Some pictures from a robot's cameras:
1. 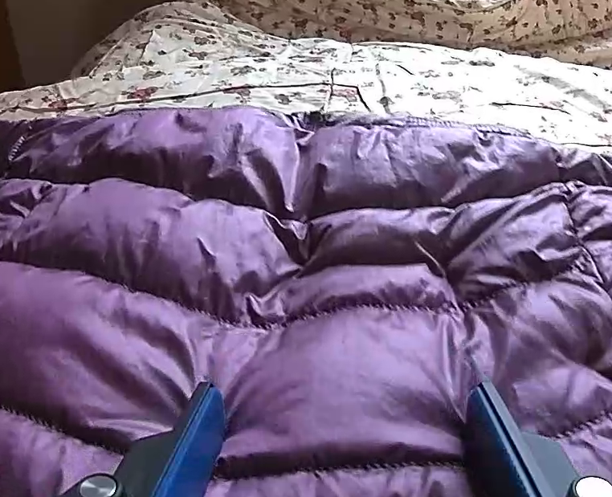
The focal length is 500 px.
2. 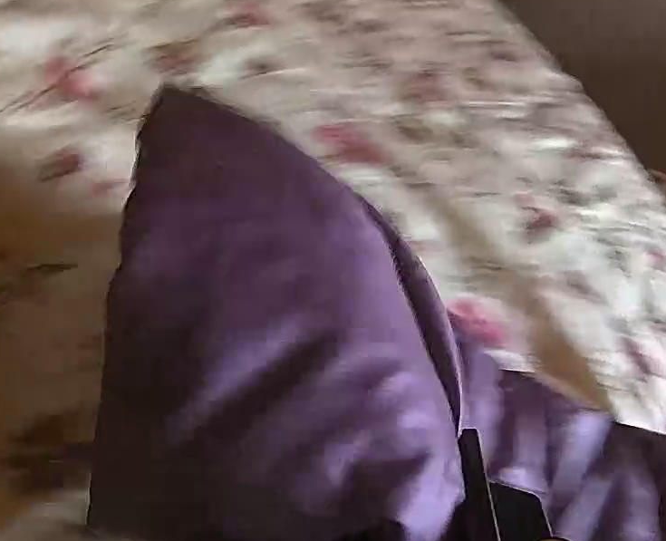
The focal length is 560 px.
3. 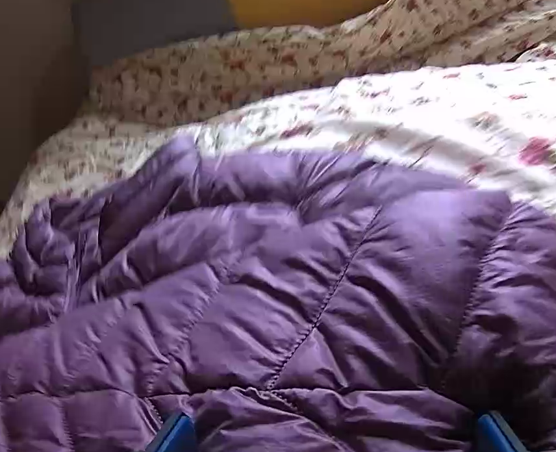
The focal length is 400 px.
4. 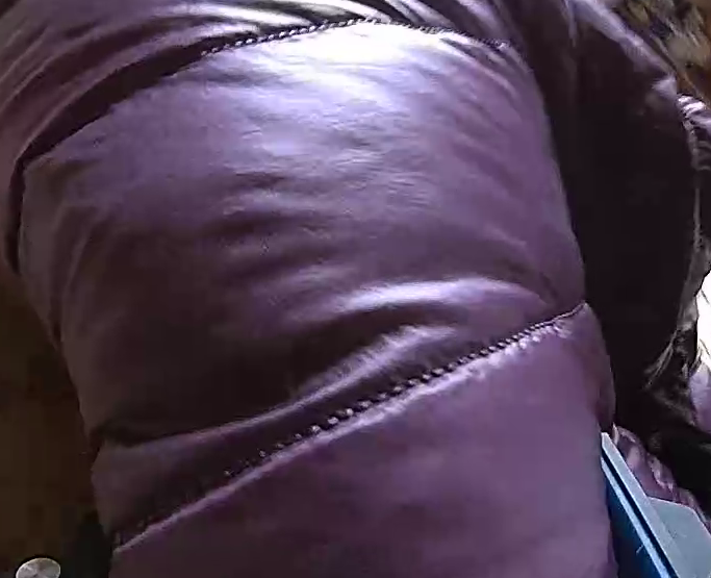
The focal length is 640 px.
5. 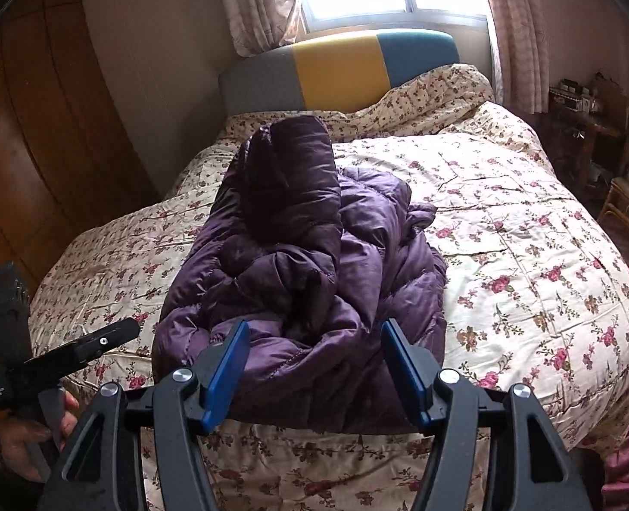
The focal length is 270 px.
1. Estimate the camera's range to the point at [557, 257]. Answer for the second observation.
approx. 0.281 m
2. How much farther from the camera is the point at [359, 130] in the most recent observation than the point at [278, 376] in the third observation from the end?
0.865 m
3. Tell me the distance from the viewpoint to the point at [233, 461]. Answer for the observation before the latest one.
approx. 0.073 m
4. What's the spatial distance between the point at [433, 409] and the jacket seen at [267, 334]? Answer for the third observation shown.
approx. 0.061 m
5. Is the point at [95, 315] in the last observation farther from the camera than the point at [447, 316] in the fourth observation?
yes
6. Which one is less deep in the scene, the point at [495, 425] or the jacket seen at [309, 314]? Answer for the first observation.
the point at [495, 425]
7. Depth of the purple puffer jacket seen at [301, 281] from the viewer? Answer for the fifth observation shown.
approx. 0.176 m
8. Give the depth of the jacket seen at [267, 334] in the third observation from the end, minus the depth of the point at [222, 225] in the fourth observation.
0.054 m
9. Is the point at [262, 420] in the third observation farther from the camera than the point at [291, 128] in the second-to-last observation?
yes
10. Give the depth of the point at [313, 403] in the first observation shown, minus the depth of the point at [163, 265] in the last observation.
-0.323 m
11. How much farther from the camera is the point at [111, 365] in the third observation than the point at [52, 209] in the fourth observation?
0.056 m
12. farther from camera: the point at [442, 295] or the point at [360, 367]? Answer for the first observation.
the point at [442, 295]
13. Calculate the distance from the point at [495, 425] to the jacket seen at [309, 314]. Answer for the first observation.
approx. 0.069 m
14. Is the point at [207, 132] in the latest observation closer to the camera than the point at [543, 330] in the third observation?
no
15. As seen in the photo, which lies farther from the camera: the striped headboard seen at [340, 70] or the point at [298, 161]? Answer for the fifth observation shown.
the striped headboard seen at [340, 70]
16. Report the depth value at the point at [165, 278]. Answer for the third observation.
approx. 0.190 m
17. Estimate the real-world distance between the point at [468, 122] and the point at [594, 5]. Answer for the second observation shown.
approx. 1.258 m
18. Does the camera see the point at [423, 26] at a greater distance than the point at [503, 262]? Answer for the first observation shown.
yes
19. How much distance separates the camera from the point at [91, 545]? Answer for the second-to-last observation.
approx. 0.087 m
